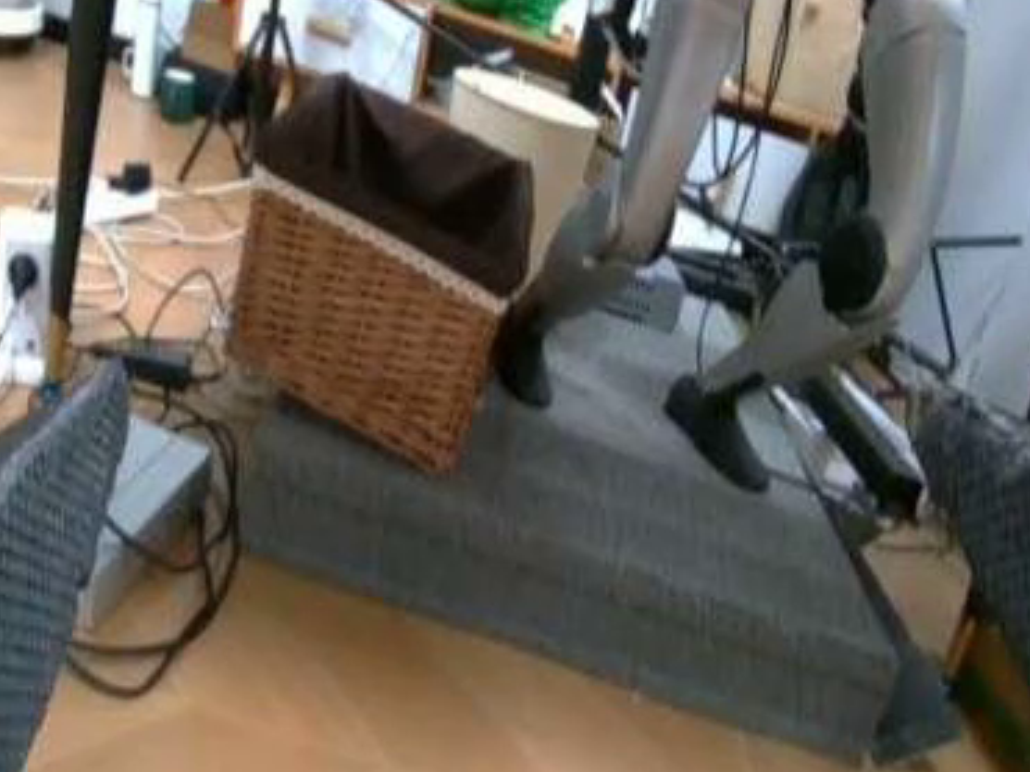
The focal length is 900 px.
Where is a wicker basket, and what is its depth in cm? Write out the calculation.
Position in the image: (362, 326)
Opposite edges: (242, 264), (480, 391)
Size in the image = sqrt((480 - 242)^2 + (391 - 264)^2) = 270 px
Real size ≈ 29.3 cm
Distance from the camera = focal length * real size / size in the image = 900 * 29.3 / 270 = 97.7 cm
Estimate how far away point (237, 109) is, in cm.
249.9
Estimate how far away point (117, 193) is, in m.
1.753
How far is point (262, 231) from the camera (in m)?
1.013
